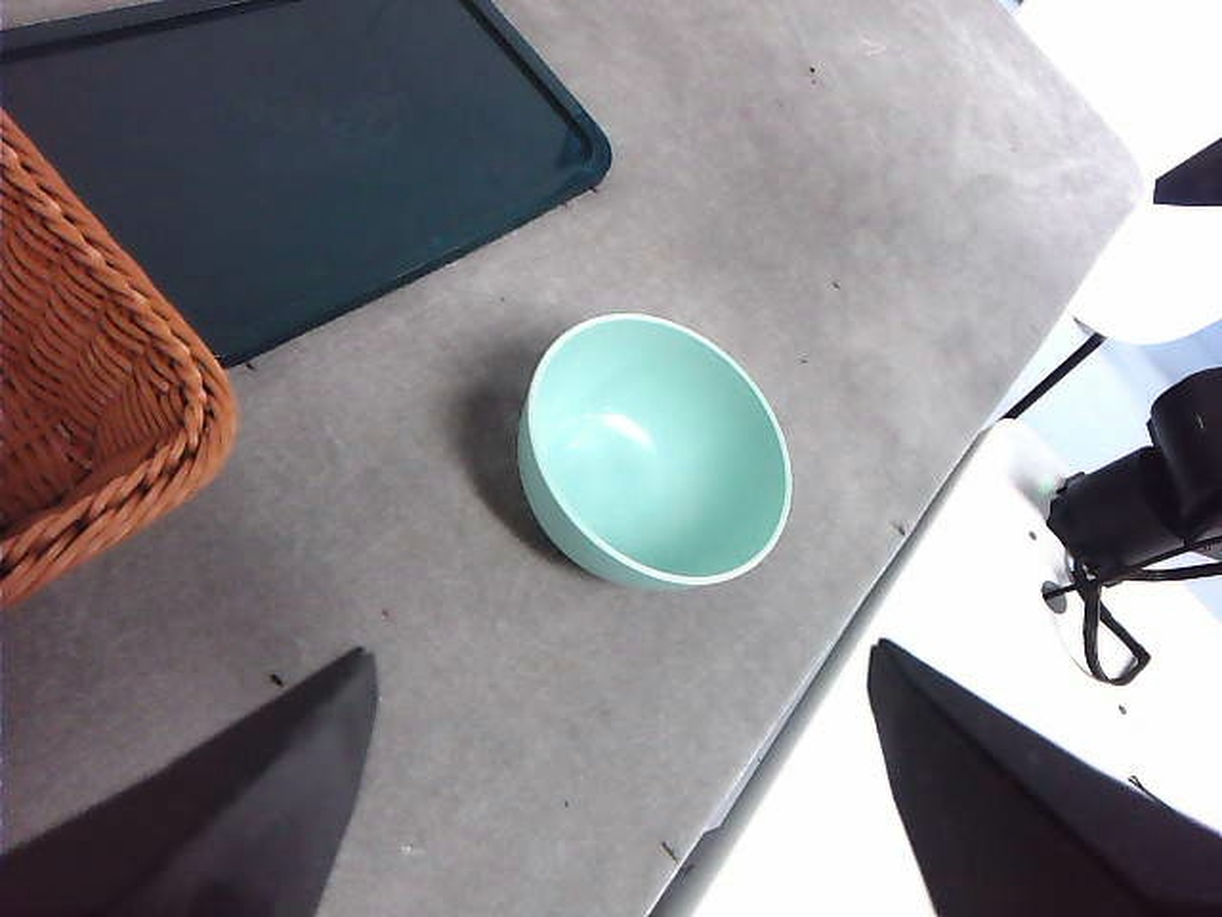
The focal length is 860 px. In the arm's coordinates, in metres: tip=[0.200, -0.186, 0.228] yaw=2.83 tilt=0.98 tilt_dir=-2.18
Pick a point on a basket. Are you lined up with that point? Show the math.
Basket: pixel (79, 419)
Where the gripper would land if lowered straight down: (376, 864)
Offset right in the picture: about -0.119 m
Offset up in the picture: about 0.124 m
Picture right, in the arm's axes = (cos(yaw), sin(yaw)) = (cos(2.83), sin(2.83)) = (-0.952, 0.307)
Picture up, in the arm's axes = (-sin(yaw), cos(yaw)) = (-0.307, -0.952)
Move = offset right * picture right + offset up * picture up = -0.119 * (-0.952, 0.307) + 0.124 * (-0.307, -0.952) = (0.075, -0.155) m
Goal = tip + move = (0.200, -0.186) + (0.075, -0.155) = (0.275, -0.341) m
Length of the move = sqrt(0.075^2 + (-0.155)^2) = 0.172 m
Lined up (within 0.02 m)? 0.172 >= 0.02, so no
